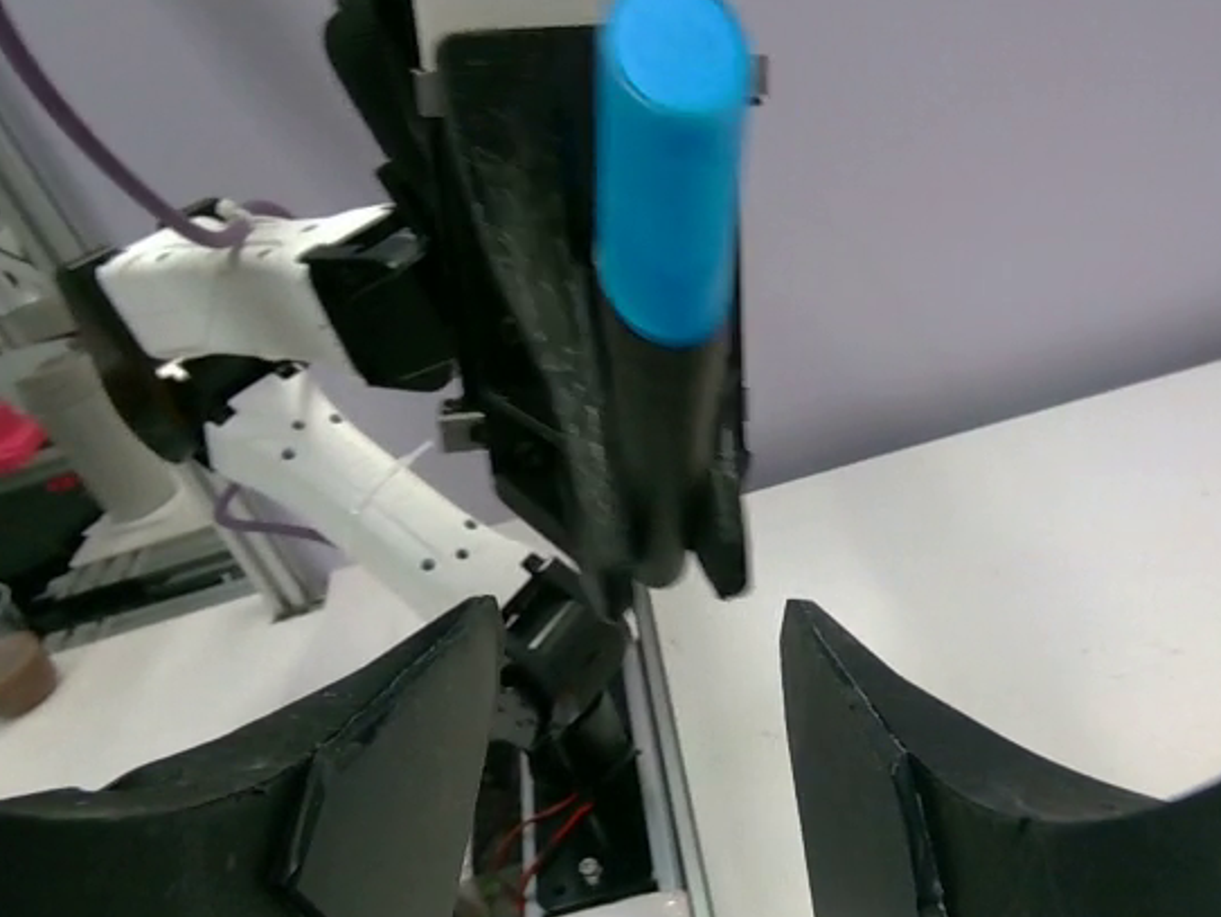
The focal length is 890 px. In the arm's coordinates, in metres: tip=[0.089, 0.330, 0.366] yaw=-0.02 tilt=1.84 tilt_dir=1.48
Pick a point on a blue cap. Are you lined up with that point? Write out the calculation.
Blue cap: pixel (674, 57)
Where the gripper would land if it went straight down: below the picture
Error right in the picture: about 0.027 m
Error up in the picture: about -0.012 m (measured in the arm's xy plane; from this camera angle, the point appears above the landing spot)
Picture right, in the arm's axes = (cos(yaw), sin(yaw)) = (cos(-0.02), sin(-0.02)) = (1.000, -0.020)
Picture up, in the arm's axes = (-sin(yaw), cos(yaw)) = (0.020, 1.000)
Move = error right * picture right + error up * picture up = 0.027 * (1.000, -0.020) + (-0.012) * (0.020, 1.000) = (0.027, -0.013) m
New position = tip + move = (0.089, 0.330) + (0.027, -0.013) = (0.116, 0.317) m
Distance to move = sqrt(0.027^2 + (-0.013)^2) = 0.030 m
Lined up (within 0.02 m)? 0.030 >= 0.02, so no
